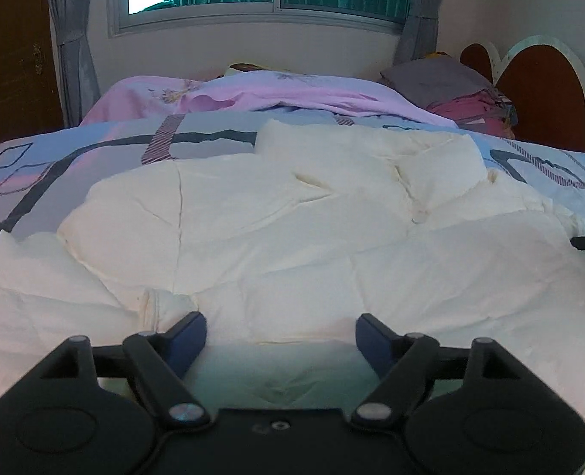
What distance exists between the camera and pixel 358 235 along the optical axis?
0.190 meters

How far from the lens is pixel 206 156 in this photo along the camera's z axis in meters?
0.298

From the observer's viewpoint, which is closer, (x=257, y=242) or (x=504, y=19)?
(x=257, y=242)

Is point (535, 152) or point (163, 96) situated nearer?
point (535, 152)

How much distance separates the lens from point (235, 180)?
21.3cm

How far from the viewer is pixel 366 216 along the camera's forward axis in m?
0.204

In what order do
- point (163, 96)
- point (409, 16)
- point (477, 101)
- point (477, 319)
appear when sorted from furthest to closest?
point (409, 16) > point (477, 101) > point (163, 96) > point (477, 319)

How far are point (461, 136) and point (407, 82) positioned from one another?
1232 mm

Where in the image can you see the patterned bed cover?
(11,179)

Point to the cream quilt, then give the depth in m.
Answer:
[271,229], 0.183 m

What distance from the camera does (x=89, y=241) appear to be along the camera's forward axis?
0.161m

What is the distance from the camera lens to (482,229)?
0.681 feet

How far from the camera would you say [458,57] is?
1.484 m

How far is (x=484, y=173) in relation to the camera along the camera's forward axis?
0.256 metres

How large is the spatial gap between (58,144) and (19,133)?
62.79 inches

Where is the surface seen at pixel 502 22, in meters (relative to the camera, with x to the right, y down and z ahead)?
(1.140, -1.161, 1.138)

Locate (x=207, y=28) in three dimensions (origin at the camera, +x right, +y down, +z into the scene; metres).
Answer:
(-0.406, -1.020, 1.270)

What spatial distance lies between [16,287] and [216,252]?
12.0cm

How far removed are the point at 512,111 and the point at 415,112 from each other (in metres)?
0.942
